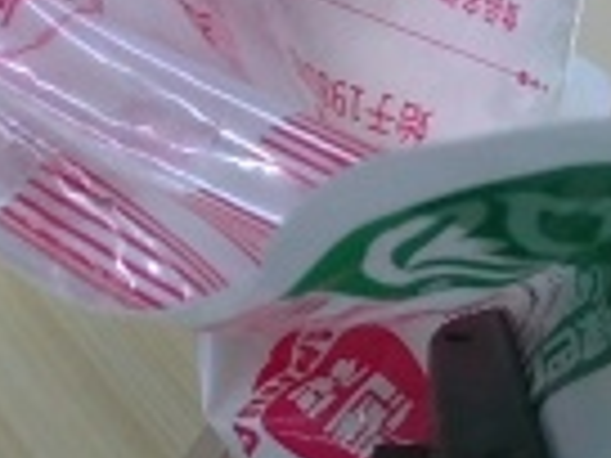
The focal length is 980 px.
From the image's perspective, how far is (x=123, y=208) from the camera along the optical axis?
0.129 meters

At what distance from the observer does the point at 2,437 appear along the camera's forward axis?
0.905 ft

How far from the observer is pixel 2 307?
12.25 inches

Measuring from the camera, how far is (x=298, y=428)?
0.388 ft

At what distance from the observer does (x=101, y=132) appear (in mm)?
119

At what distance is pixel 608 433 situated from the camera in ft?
0.269

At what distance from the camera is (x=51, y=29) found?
0.125m
